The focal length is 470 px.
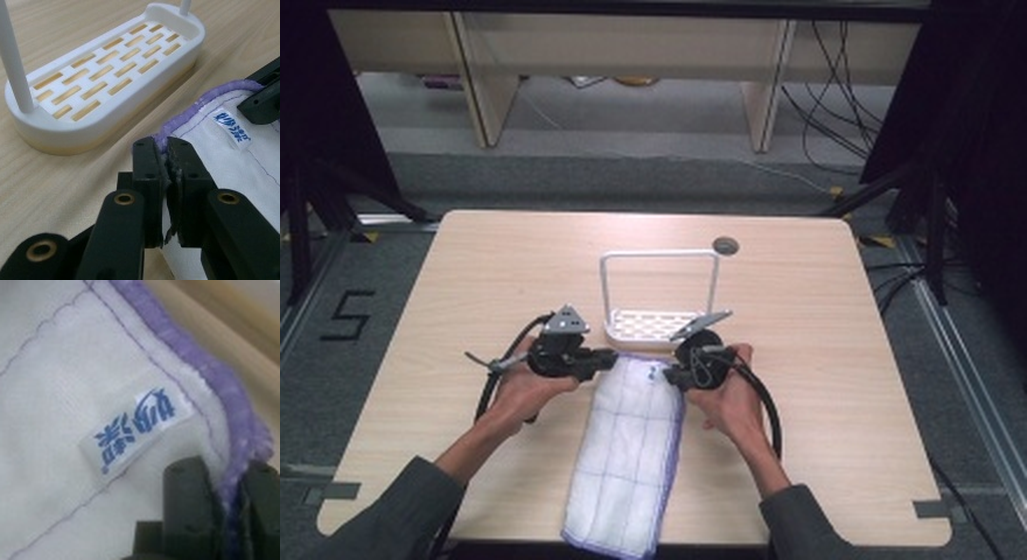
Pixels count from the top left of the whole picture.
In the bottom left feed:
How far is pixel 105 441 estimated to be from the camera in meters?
0.104

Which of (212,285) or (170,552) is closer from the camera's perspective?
(170,552)

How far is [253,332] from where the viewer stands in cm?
15.1

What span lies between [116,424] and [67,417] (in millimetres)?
15

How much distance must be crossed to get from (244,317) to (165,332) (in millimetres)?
54

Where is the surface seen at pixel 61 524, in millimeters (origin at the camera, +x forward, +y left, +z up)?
(105, 18, -24)

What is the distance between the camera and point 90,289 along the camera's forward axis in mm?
115

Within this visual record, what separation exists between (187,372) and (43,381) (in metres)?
0.039

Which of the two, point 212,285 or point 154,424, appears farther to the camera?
point 212,285

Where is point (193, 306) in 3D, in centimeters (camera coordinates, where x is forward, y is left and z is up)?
(15.9, -1.8, 3.8)

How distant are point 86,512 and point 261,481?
4.0 cm

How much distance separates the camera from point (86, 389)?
11.2 cm

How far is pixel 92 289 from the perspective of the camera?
0.375 ft

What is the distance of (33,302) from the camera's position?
0.123m

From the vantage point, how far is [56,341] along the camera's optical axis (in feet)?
0.396

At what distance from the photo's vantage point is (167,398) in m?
0.100

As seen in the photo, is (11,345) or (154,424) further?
(11,345)
